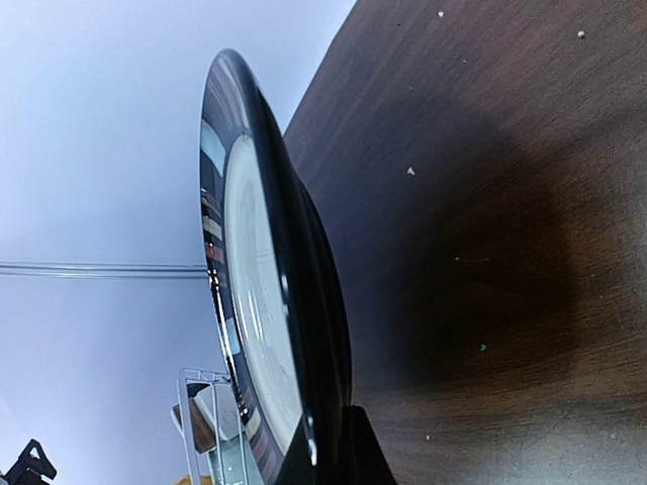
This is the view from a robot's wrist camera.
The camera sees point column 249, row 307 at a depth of 0.20 meters.
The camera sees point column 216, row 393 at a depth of 0.35 meters.
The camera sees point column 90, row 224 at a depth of 0.57 meters.
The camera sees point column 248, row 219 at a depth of 0.18 meters.
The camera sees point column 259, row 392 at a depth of 0.19 meters.
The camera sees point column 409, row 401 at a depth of 0.16 meters.
